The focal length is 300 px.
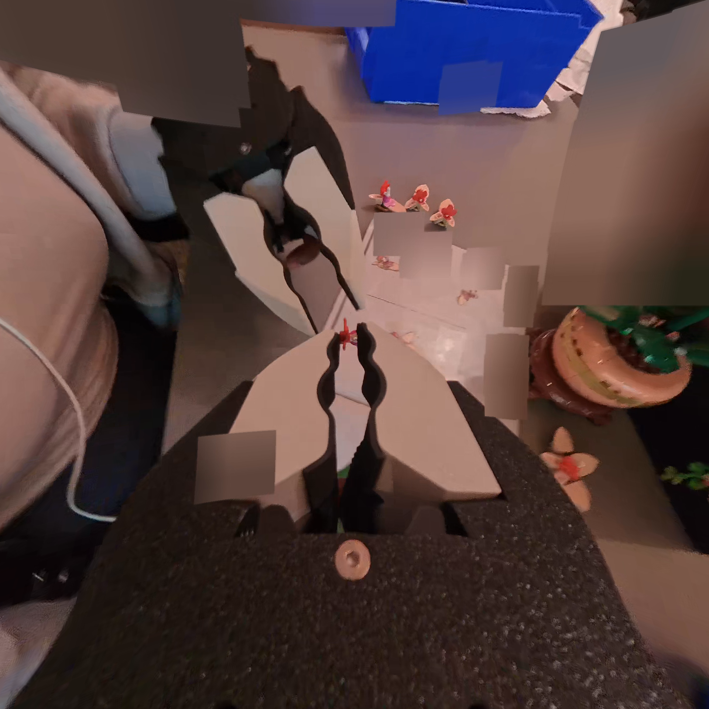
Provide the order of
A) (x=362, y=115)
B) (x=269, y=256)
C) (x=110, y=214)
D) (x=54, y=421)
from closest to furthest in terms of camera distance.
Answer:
(x=269, y=256)
(x=54, y=421)
(x=110, y=214)
(x=362, y=115)

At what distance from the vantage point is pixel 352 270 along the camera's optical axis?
17.0 centimetres

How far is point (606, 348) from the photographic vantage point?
197 mm

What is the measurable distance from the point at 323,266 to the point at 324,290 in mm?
28

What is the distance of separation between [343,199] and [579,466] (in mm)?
252

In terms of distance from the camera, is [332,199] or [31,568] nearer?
[332,199]

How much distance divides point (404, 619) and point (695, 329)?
0.819 feet

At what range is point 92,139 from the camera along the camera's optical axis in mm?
229

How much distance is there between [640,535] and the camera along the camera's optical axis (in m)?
0.221

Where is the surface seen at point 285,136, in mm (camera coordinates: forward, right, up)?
(163, -38, 120)

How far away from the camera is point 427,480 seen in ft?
0.215

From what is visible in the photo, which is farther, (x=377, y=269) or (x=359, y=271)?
(x=377, y=269)

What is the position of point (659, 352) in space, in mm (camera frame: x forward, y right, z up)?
(163, 167, 1)

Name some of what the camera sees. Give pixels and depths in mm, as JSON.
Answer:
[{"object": "pot", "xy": [613, 368], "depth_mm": 193}, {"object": "open instruction booklet", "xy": [422, 318], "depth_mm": 276}]

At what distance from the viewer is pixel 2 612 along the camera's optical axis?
0.201 m

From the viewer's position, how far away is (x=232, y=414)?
0.082 metres

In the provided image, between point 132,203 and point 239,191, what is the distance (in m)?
0.160

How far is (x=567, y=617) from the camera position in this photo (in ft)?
0.142
